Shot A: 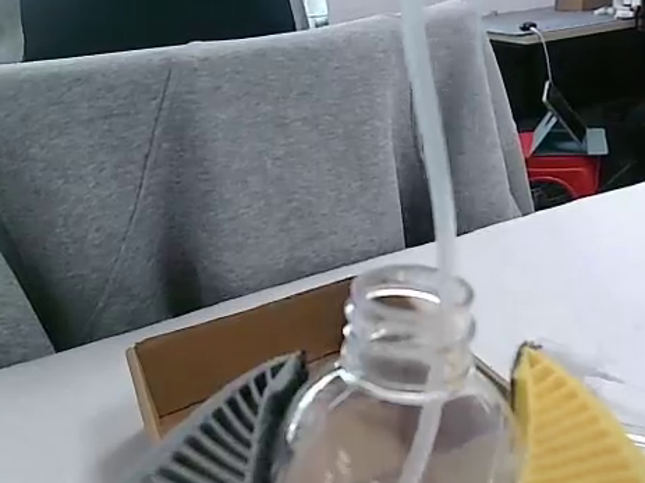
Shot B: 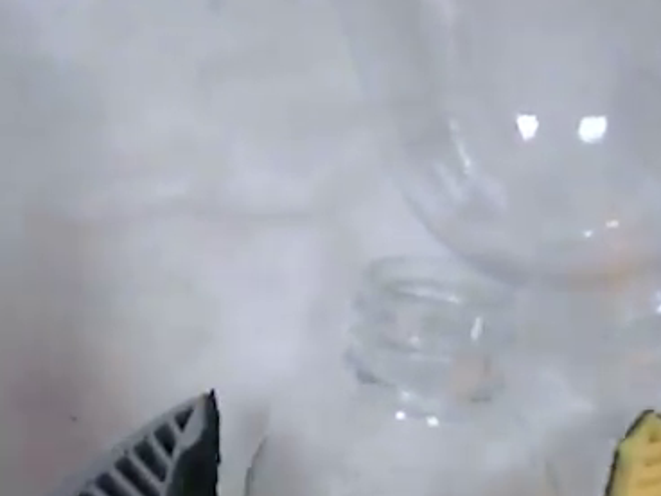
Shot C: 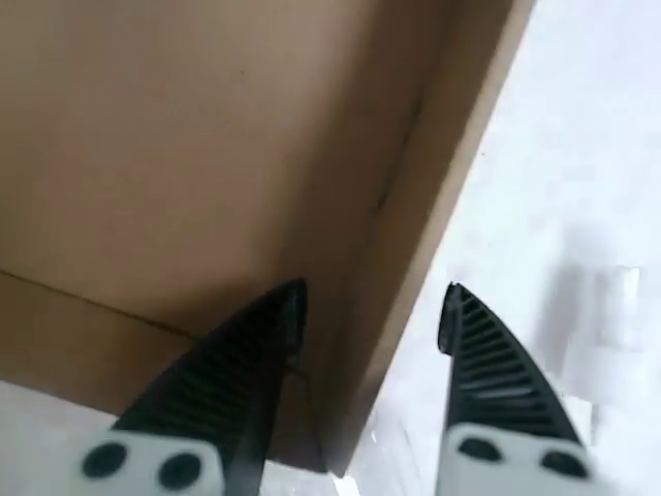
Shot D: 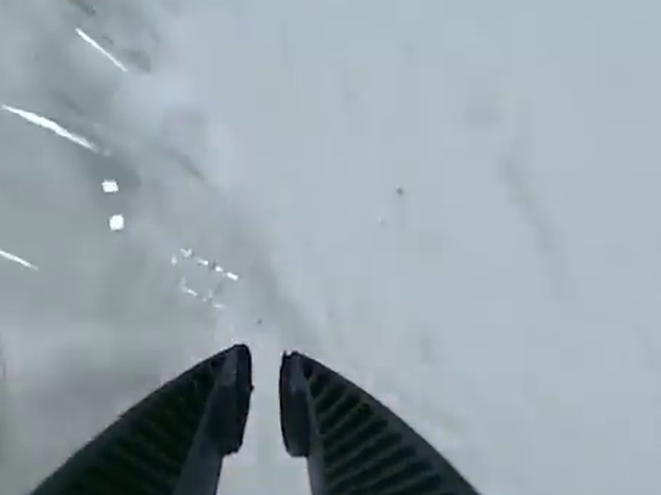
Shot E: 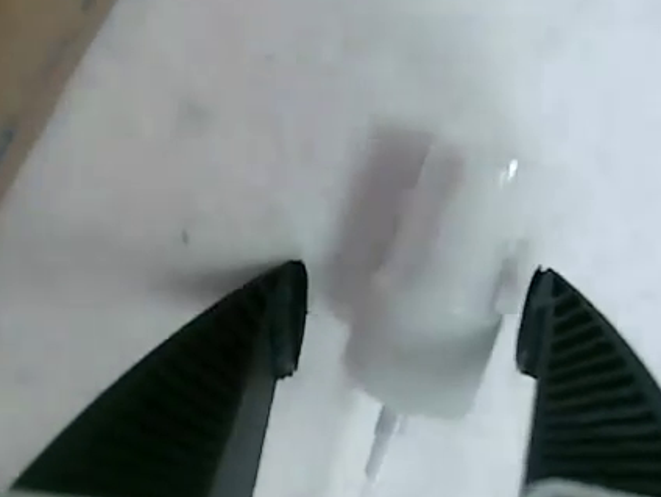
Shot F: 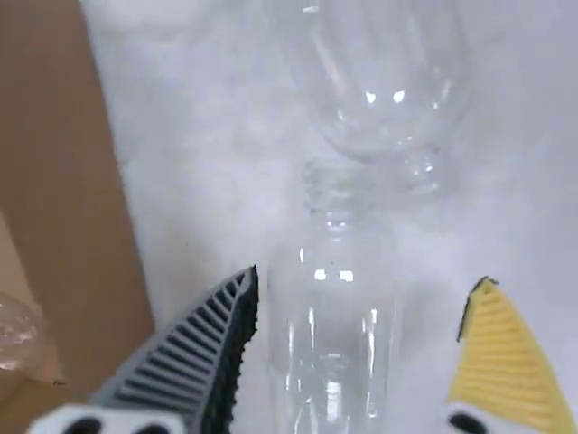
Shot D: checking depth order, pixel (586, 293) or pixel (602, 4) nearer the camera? pixel (586, 293)
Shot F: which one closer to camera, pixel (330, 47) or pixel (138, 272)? pixel (330, 47)
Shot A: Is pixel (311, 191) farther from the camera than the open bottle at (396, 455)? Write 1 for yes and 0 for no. 1
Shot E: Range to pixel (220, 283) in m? 0.139
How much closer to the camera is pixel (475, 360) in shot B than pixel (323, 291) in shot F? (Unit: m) 0.027
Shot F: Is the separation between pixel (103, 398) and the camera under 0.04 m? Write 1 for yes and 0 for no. 0
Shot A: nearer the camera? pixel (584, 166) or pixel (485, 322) pixel (485, 322)
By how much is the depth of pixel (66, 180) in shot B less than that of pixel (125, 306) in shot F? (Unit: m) 0.025
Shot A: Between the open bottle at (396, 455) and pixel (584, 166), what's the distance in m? 1.720
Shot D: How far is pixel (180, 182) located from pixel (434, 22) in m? 0.101
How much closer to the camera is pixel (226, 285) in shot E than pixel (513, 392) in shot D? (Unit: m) 0.037
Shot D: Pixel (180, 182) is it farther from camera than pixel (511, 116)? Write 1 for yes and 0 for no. 0
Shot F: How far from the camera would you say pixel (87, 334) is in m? 0.131
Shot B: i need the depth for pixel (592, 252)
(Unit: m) 0.123
